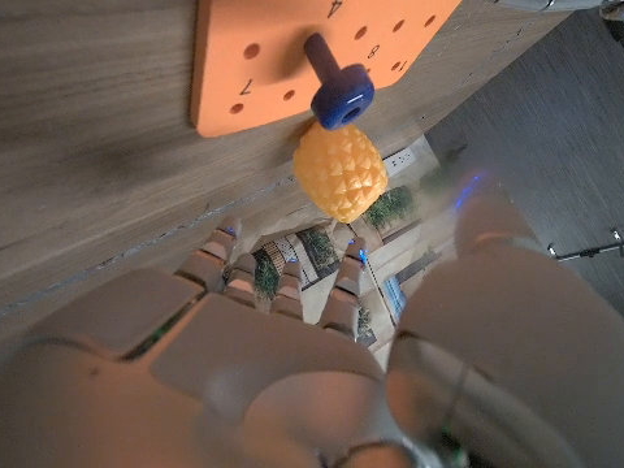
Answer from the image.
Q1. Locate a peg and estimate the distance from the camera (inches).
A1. [342, 96], 5.9 inches

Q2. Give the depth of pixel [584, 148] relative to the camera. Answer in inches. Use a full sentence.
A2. The estimated depth of pixel [584, 148] from the camera is 58.7 inches.

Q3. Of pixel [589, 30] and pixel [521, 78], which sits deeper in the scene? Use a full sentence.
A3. As for pixel [589, 30] and pixel [521, 78], the farther away is pixel [521, 78].

